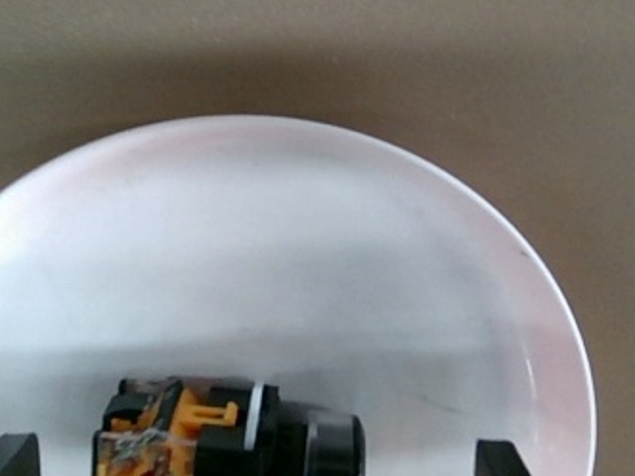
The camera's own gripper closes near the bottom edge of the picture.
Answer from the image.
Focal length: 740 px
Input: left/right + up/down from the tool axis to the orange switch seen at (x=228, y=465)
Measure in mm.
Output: left: 9 mm, down: 9 mm
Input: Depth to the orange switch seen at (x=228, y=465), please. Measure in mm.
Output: 178 mm
